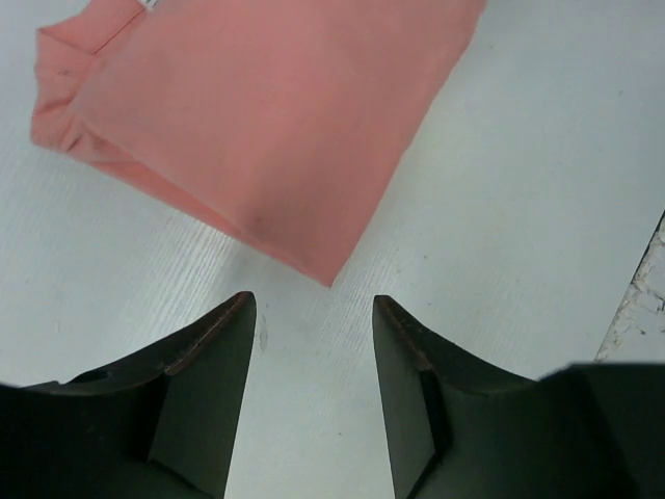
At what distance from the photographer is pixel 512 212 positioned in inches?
13.69

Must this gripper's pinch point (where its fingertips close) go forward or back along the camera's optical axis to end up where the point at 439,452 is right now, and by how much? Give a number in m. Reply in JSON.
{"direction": "back", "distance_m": 0.089}

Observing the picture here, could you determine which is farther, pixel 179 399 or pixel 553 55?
pixel 553 55

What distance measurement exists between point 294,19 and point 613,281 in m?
0.35

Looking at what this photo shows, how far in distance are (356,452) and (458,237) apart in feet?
0.66

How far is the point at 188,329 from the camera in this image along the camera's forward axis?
0.343 ft

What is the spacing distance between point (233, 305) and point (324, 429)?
9.32 inches

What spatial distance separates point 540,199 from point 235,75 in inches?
10.63

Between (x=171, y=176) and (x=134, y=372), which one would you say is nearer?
(x=134, y=372)

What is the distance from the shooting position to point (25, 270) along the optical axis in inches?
11.34

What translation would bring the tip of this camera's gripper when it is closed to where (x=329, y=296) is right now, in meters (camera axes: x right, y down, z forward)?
(0.007, 0.016, 0.177)

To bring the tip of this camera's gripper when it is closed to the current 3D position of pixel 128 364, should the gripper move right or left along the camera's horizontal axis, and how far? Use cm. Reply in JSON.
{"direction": "left", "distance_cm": 3.6}

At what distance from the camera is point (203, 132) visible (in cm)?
26.5

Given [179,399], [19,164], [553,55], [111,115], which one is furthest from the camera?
[553,55]

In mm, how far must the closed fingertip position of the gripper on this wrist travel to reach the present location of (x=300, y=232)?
148

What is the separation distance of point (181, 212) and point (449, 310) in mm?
230

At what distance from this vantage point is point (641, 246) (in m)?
0.37

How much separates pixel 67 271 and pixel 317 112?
8.42 inches

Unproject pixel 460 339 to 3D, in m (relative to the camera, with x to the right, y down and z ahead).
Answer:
(0.114, 0.072, 0.348)

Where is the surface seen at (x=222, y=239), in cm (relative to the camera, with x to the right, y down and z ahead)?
(-8.0, -1.2, 30.9)

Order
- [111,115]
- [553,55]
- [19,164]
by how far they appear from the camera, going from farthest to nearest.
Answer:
[553,55] → [19,164] → [111,115]

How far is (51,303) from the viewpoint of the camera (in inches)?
11.50

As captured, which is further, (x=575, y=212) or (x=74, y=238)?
(x=575, y=212)

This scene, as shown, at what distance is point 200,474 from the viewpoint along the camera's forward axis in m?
0.09

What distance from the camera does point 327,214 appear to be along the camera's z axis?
0.30 metres

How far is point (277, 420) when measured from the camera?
1.068 feet

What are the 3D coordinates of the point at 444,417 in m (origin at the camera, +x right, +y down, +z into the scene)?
(0.018, 0.025, 0.061)
